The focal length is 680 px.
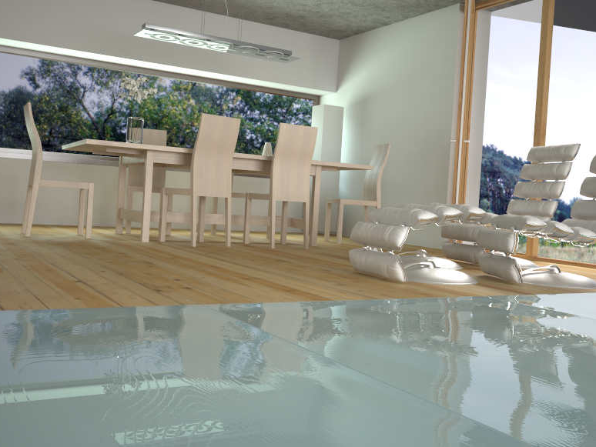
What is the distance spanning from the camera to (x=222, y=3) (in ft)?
23.9

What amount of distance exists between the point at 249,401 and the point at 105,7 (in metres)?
6.61

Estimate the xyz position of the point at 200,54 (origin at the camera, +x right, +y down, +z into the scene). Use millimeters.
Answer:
(-1089, -1899, 7678)

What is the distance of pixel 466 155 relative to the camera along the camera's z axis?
6767 mm

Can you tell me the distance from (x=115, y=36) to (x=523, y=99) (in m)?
16.6

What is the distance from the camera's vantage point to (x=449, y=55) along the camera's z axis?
677cm

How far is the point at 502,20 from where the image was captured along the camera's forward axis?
68.0ft

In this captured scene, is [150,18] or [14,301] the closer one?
[14,301]

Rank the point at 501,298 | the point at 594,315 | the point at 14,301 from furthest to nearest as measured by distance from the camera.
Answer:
the point at 501,298 > the point at 594,315 > the point at 14,301

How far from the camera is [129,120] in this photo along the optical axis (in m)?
5.73

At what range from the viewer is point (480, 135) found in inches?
272

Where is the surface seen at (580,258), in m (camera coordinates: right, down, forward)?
(2.33, 0.29, 5.52)

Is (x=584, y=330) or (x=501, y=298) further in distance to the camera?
(x=501, y=298)

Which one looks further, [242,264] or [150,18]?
[150,18]

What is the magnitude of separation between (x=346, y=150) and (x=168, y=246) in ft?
12.2

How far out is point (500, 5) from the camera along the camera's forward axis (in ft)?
21.7

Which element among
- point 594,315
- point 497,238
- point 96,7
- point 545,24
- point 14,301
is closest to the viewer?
point 14,301

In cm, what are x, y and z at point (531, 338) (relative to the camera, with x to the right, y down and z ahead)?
(76, 38, 220)

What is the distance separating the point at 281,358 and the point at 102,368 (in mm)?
442

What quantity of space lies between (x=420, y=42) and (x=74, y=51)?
3.60m

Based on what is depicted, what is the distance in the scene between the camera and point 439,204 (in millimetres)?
3982

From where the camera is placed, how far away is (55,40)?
22.7 ft

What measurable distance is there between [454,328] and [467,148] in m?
4.72
